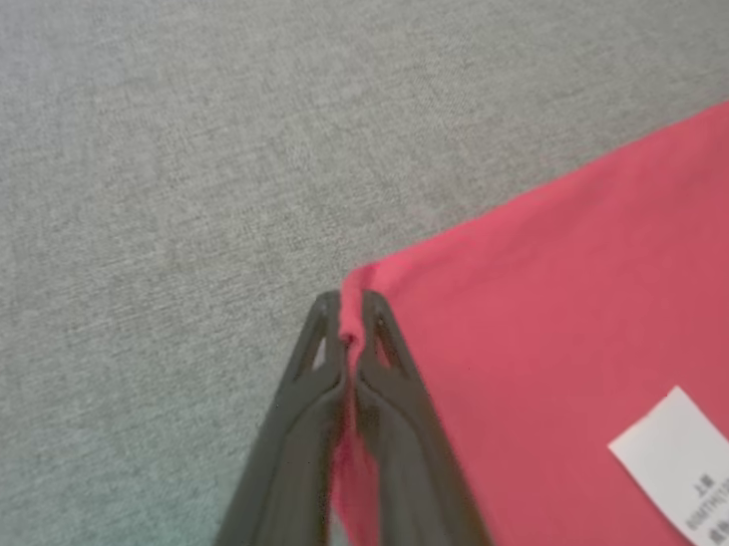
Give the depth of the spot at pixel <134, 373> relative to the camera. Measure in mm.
112 millimetres from the camera.
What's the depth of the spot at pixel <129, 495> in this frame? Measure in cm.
Depth: 10.2 centimetres.
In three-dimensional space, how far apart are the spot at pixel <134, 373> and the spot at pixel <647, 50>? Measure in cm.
18.8 centimetres or so.
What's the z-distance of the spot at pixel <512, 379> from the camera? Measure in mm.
That's 118 millimetres.
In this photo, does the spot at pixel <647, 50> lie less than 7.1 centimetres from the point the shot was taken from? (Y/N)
N.
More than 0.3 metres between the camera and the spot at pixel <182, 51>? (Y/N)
N.
